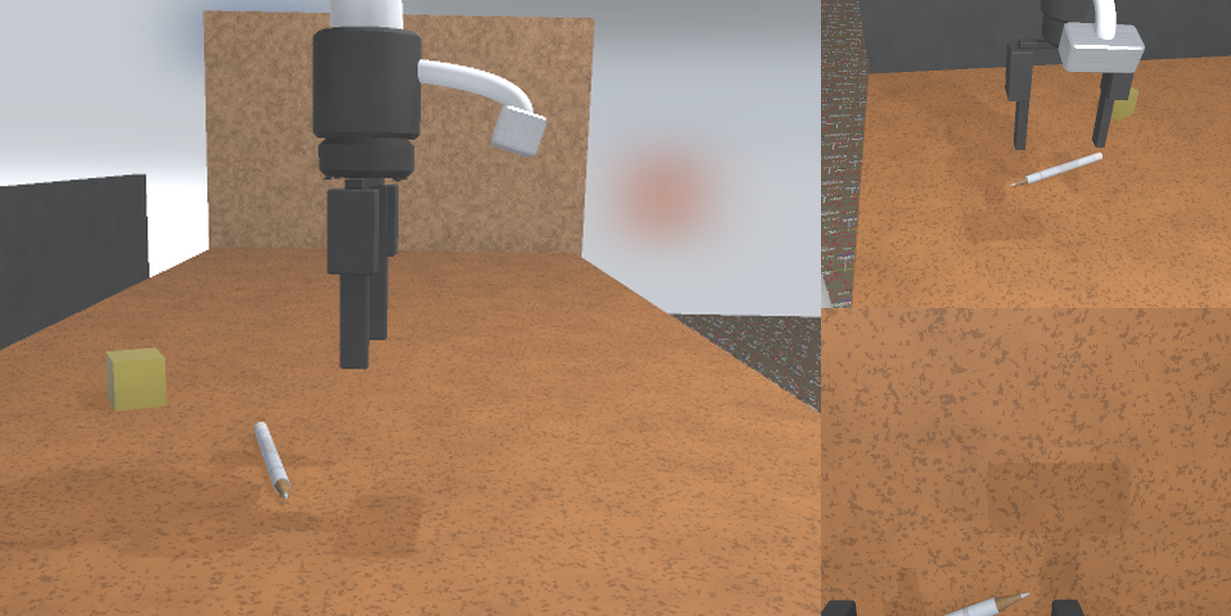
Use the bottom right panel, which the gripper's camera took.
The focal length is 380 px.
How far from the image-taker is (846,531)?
22.6 cm

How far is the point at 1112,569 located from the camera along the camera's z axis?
0.835 ft

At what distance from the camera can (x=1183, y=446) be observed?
243 mm

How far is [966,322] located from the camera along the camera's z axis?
21.2 centimetres

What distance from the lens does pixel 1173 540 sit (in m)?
0.26

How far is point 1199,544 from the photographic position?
258mm

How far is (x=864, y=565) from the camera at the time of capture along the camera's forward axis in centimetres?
23.2
